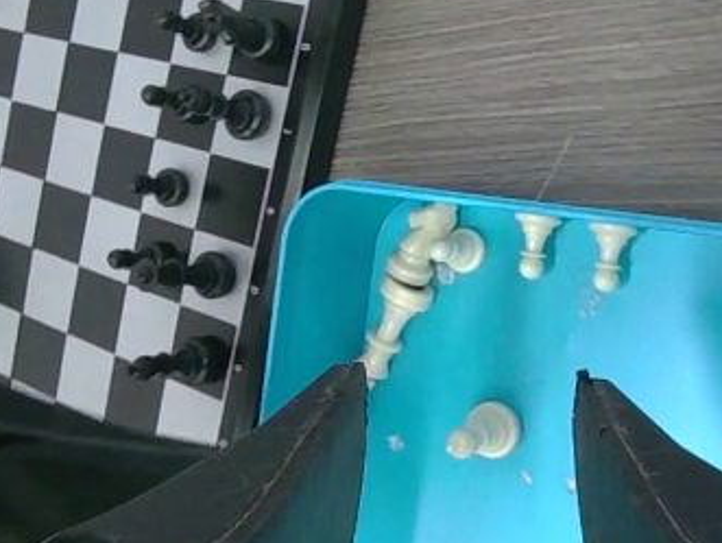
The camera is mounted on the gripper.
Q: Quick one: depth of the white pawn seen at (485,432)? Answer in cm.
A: 29.3 cm
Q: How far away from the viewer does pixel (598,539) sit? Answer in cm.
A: 11.2 cm
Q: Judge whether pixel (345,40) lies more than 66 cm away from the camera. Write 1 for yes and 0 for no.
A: 0
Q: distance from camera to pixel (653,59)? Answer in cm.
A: 27.0 cm
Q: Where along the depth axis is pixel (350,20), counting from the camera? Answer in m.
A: 0.329 m
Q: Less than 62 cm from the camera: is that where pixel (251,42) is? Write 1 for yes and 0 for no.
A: 1
